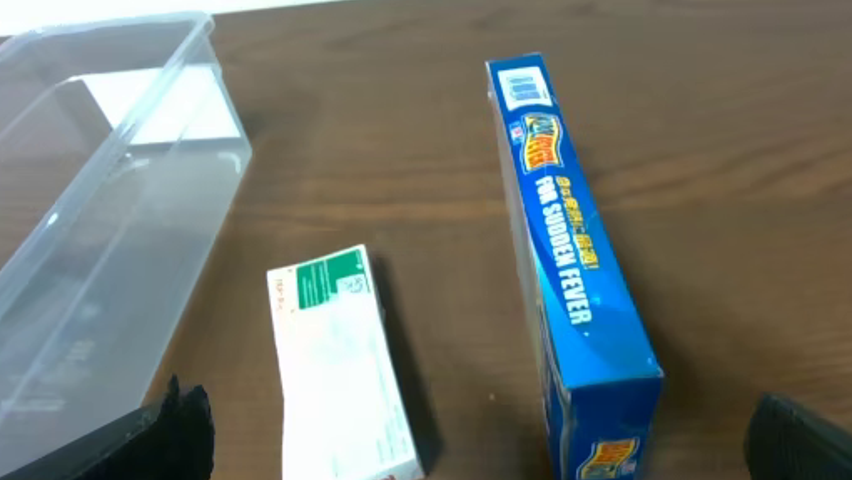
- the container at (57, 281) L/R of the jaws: Left.
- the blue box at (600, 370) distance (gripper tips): 2 in.
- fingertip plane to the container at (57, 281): 4 in.
